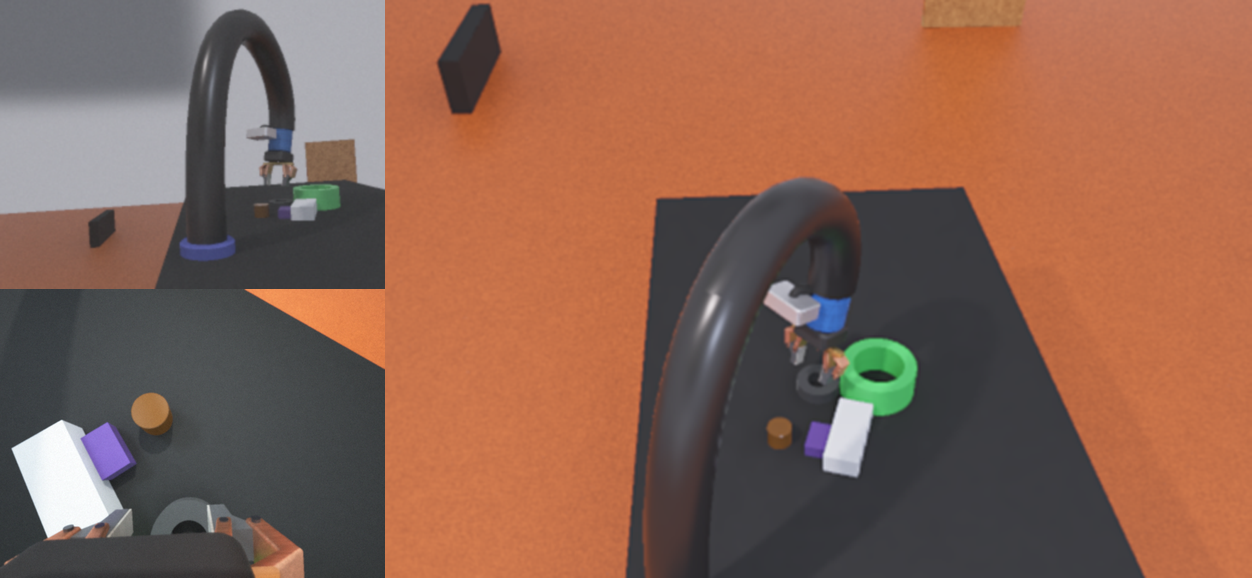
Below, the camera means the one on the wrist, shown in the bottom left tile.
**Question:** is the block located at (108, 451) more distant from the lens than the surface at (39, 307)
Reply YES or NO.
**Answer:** NO

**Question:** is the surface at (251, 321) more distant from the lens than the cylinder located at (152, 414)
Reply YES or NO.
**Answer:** YES

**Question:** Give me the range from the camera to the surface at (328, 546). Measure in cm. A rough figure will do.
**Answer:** Approximately 16 centimeters

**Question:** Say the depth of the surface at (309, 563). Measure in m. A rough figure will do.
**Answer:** Approximately 0.16 meters

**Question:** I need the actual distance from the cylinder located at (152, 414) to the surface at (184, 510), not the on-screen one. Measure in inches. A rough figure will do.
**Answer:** Approximately 3 inches

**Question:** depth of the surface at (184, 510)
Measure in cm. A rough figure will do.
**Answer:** Approximately 15 centimeters

